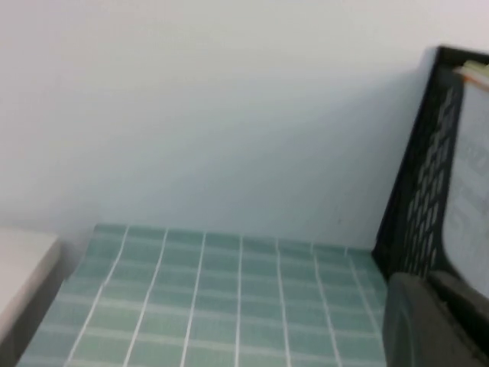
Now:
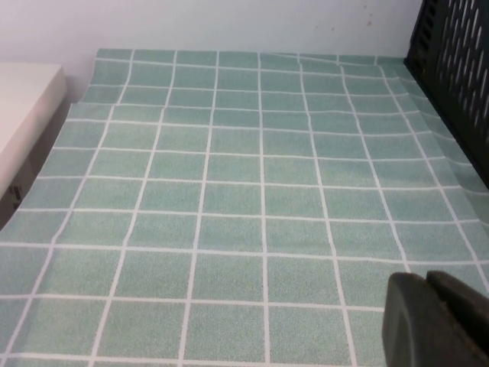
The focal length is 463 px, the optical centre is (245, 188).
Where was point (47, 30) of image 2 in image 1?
[52, 204]
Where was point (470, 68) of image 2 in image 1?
hidden
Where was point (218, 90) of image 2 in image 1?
[201, 273]
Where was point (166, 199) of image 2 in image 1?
out of view
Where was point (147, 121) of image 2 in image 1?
[132, 302]
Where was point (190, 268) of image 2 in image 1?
out of view
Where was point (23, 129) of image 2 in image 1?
[13, 303]
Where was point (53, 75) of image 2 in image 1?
[50, 246]
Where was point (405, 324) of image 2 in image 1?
on the gripper
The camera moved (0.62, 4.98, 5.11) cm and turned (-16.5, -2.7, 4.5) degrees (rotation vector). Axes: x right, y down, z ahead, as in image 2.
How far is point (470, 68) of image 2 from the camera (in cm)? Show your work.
Same point in image 1: hidden, so can't triangulate
Depth ≈ 43.9 cm
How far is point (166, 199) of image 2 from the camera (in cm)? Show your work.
Same point in image 1: out of view, so can't triangulate
Depth ≈ 37.5 cm
